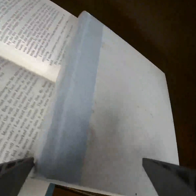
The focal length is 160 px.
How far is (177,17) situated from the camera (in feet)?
0.88

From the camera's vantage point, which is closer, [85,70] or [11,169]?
[11,169]

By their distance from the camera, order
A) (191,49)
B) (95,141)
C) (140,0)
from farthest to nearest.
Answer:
(191,49) > (140,0) > (95,141)

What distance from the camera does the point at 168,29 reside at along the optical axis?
0.29 m

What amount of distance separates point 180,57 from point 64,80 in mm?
270

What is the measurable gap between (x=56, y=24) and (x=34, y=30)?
4.1 cm

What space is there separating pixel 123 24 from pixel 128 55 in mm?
102

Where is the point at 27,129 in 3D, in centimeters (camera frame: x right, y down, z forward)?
(-6.2, 2.7, 13.4)

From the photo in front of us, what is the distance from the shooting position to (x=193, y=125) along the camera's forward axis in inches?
12.69

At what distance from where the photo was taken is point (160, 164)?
91 mm

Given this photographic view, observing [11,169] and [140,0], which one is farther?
[140,0]

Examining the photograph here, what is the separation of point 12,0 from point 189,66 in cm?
33.6

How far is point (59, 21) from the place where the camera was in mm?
232

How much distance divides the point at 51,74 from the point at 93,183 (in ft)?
0.42

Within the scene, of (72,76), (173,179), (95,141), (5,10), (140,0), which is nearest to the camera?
(173,179)

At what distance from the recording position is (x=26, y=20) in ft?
0.64

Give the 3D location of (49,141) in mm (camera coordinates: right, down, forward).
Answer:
(-38, 34, 122)

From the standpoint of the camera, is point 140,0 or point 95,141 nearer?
point 95,141

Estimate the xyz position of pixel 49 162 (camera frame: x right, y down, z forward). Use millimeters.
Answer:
(-36, 48, 113)

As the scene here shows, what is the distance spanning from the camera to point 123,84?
0.626 feet

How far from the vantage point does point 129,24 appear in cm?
30.0

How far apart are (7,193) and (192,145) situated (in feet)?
1.04

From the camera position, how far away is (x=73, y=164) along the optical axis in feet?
0.40
